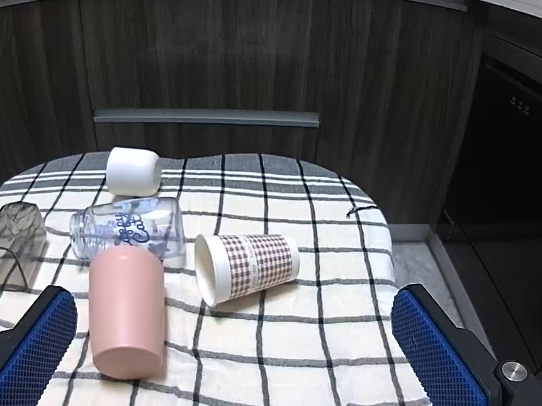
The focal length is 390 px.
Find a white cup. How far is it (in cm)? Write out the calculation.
Position in the image: (135, 171)
Edge pixels: (106, 171), (161, 174)
Span in the image = sqrt((161 - 106)**2 + (174 - 171)**2) = 55 px
Real span ~ 7.6 cm
Depth = focal length * real span / span in the image = 390 * 7.6 / 55 = 53.9 cm
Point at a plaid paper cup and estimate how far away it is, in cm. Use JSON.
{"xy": [247, 269], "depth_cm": 35.9}
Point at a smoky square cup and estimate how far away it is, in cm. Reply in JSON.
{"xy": [11, 245], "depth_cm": 35.7}
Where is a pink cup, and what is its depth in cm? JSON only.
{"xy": [126, 318], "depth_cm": 29.3}
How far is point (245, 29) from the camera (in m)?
0.855
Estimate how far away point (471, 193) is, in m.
0.871
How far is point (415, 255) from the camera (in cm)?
109.8
